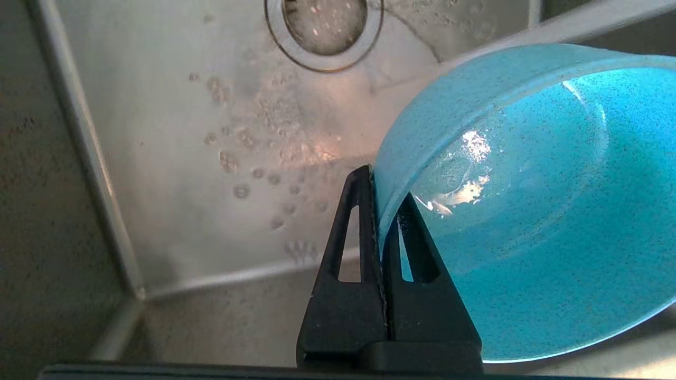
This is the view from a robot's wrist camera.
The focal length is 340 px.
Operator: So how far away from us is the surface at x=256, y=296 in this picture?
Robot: 36.0 cm
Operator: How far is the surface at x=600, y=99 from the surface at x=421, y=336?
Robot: 11.6 cm
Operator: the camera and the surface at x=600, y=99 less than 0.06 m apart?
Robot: Nope
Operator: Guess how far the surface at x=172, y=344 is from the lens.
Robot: 30.5 cm
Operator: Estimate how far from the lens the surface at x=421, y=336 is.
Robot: 7.2 cm
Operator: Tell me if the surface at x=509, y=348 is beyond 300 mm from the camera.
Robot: Nope
